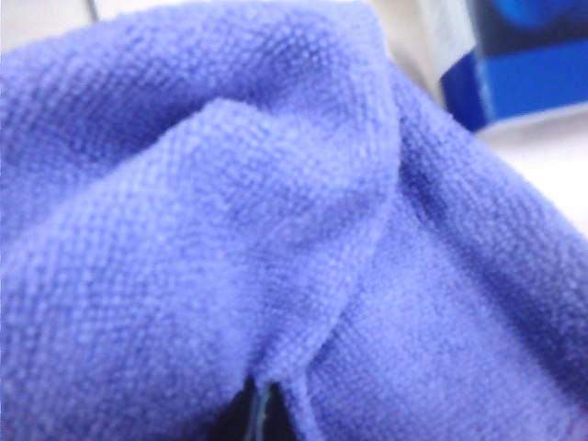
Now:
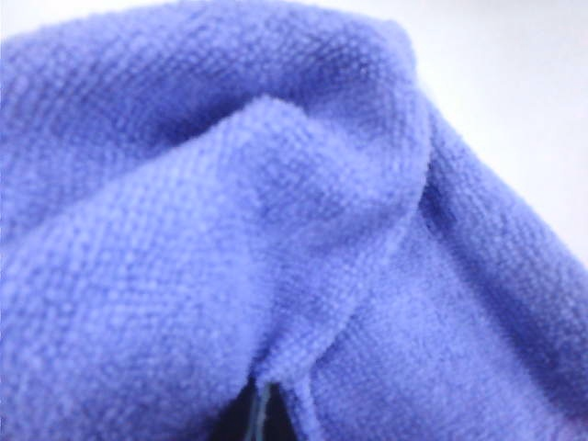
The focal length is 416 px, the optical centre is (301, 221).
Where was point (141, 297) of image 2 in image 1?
moved
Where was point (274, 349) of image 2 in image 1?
moved
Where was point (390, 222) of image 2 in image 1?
moved
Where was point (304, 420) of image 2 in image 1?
moved
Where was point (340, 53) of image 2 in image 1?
moved
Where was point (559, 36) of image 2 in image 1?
out of view
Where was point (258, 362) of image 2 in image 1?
moved
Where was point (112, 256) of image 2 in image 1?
moved
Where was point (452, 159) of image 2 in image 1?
moved
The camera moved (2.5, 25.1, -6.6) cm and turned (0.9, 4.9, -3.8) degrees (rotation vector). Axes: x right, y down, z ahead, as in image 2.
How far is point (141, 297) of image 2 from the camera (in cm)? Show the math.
Same point in image 1: it moved, so can't triangulate
Estimated depth ≈ 7.5 cm
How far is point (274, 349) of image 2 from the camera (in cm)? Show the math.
Same point in image 1: it moved, so can't triangulate
Estimated depth ≈ 9.5 cm
